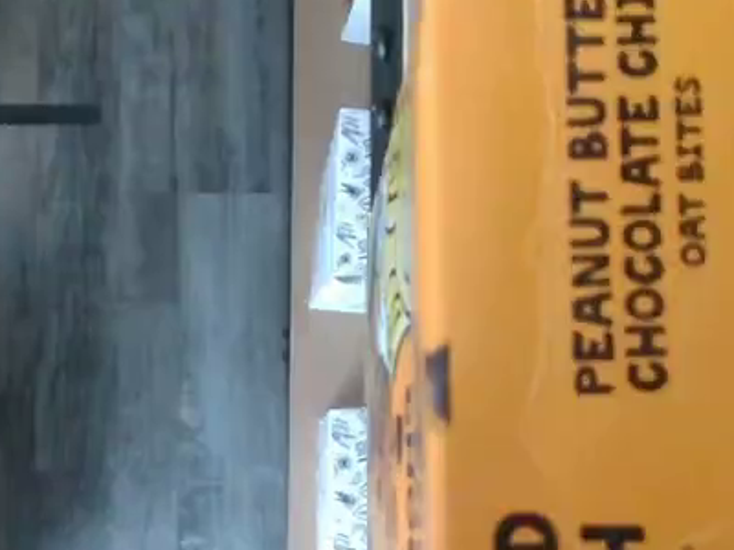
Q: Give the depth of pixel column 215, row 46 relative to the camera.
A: Roughly 1.038 metres from the viewpoint.
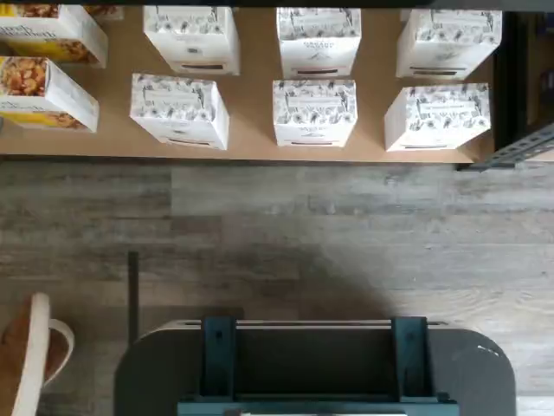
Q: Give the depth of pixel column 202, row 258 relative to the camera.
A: Roughly 1.005 metres from the viewpoint.
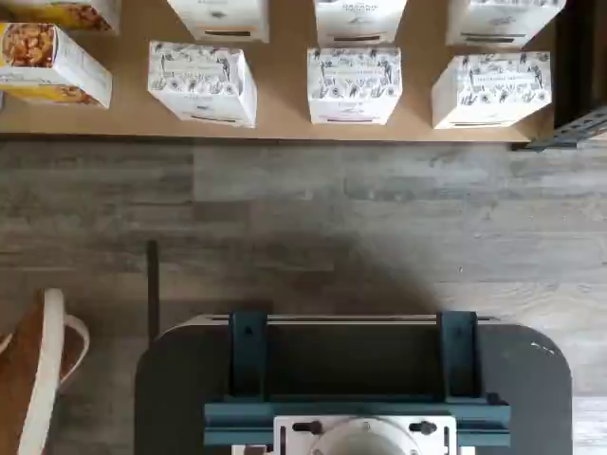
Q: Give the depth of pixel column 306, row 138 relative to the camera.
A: Roughly 0.931 metres from the viewpoint.
